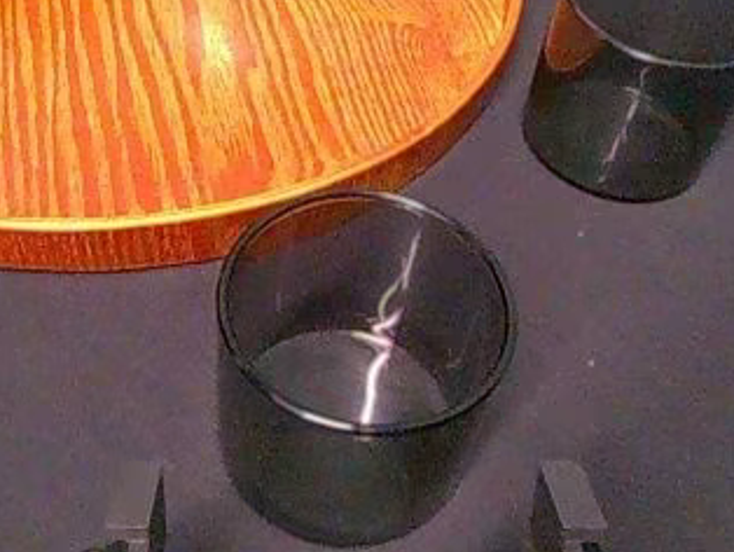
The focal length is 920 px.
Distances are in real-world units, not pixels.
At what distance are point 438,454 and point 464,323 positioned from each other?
4.5 centimetres

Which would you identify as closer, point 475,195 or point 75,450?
point 75,450

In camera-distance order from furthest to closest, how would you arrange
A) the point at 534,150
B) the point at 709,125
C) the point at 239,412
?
the point at 534,150
the point at 709,125
the point at 239,412

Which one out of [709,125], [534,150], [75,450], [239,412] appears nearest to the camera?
[239,412]

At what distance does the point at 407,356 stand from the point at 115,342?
8.1 cm

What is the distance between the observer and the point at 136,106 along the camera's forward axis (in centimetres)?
31.1

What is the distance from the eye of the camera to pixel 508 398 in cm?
25.8

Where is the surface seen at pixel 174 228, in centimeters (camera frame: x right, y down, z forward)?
(-5.5, -1.4, 26.0)

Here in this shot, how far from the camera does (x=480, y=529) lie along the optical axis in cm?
23.4

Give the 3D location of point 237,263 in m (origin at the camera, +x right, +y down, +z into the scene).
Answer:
(-0.030, -0.003, 0.209)

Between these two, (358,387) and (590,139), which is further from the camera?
(590,139)

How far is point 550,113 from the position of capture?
0.308 m

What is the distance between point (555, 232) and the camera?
30.0 centimetres

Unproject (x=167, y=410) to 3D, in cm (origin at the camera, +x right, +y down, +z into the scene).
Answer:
(-5.3, 3.5, 24.3)

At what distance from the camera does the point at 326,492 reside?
0.205 m

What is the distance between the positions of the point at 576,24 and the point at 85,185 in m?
0.161

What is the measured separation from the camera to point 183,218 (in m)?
0.259

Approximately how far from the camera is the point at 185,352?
0.838 ft

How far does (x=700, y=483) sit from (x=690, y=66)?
0.117m

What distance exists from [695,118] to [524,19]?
4.27 inches

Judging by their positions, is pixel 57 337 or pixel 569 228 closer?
pixel 57 337

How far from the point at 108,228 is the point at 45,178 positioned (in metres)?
0.045

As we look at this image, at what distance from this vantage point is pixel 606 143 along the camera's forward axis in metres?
0.298
